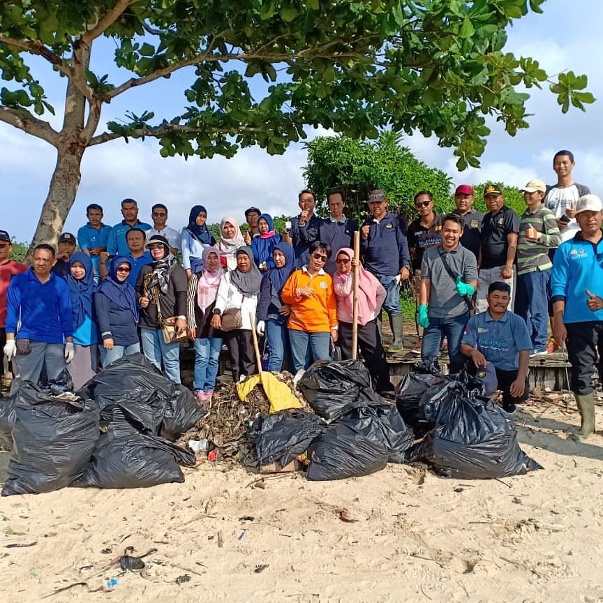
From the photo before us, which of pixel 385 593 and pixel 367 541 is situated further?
pixel 367 541

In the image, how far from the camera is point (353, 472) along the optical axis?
13.4ft

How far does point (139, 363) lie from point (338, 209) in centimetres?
273

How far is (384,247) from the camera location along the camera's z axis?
5.96 metres

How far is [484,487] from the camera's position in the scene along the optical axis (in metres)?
3.93

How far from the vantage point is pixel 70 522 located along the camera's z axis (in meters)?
3.54

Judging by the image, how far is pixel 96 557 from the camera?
10.2 feet

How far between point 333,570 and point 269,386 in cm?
211

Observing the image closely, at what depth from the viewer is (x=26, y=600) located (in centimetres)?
269

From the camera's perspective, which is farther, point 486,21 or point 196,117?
point 196,117

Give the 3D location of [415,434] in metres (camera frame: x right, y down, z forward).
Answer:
(0.99, 1.15, 4.83)

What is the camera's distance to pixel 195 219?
20.8 feet

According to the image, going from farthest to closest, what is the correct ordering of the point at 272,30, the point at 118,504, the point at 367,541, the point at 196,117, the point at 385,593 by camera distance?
the point at 196,117
the point at 272,30
the point at 118,504
the point at 367,541
the point at 385,593

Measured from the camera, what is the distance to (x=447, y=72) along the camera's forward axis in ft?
14.3

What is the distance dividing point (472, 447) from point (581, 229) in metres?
2.12

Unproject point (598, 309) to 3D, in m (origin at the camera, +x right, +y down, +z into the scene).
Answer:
(2.40, 0.06, 4.52)

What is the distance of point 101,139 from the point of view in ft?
20.7

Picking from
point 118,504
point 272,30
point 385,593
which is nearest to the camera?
point 385,593

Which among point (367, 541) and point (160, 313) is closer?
point (367, 541)

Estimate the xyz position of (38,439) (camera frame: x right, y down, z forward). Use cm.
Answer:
(-180, 94, 381)

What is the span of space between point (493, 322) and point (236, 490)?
2648 mm

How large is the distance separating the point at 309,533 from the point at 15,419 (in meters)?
2.18

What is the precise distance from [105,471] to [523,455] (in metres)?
3.08
